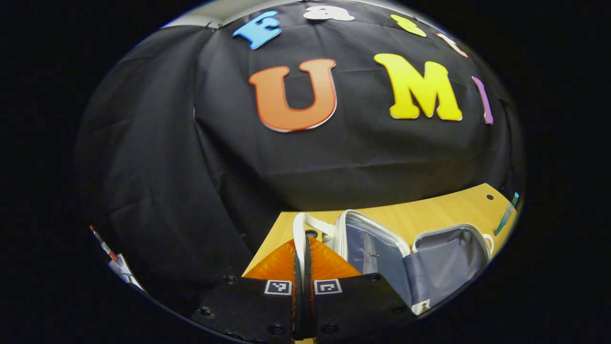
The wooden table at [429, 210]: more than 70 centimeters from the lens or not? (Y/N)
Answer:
N
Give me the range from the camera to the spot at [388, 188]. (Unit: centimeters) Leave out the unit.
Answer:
46.4
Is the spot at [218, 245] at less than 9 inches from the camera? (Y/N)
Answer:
N
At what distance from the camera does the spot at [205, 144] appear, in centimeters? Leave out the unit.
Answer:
44.8
